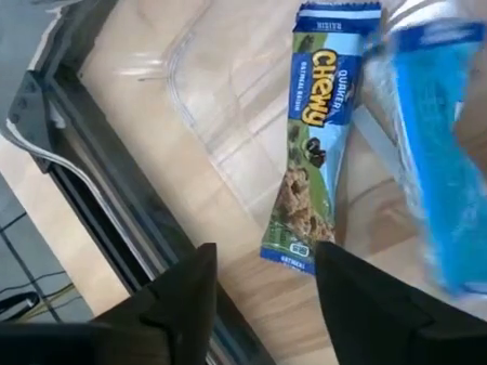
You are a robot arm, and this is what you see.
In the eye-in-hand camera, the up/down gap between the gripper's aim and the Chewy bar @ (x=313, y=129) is 0.03 m up.
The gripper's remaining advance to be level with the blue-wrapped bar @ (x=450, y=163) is 0.04 m.
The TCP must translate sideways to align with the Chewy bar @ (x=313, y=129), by 0.03 m right.
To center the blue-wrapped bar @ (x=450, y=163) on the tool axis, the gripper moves 0.07 m right and 0.02 m up.
